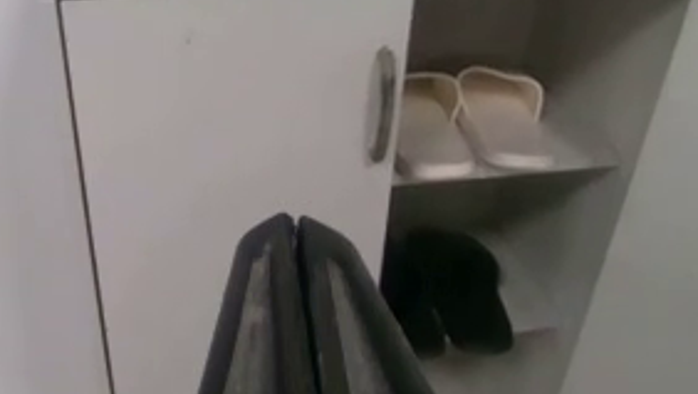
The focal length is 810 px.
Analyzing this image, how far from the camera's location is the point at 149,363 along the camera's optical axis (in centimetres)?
87.9

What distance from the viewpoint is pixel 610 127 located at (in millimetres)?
889

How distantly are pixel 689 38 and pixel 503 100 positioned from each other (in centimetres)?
19.3

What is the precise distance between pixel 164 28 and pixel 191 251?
0.243m

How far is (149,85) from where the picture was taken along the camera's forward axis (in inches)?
27.67

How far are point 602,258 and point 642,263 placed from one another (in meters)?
0.053

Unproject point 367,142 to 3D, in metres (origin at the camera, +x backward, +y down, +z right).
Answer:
(-0.789, -0.050, 0.015)

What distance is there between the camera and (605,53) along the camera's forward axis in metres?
0.893

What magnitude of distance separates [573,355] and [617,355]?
0.214 ft

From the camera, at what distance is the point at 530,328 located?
99.4cm

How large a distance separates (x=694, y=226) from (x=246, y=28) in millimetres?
463

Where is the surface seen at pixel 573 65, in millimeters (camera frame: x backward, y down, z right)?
(-934, -138, 236)

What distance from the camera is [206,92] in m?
0.719

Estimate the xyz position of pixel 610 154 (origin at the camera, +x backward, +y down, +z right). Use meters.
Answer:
(-0.885, -0.041, 0.263)

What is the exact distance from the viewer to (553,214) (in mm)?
1009

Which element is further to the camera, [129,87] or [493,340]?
[493,340]

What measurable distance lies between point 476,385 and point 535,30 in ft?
1.636

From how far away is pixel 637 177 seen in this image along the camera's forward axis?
2.830 feet

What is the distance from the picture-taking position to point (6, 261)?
3.129 ft
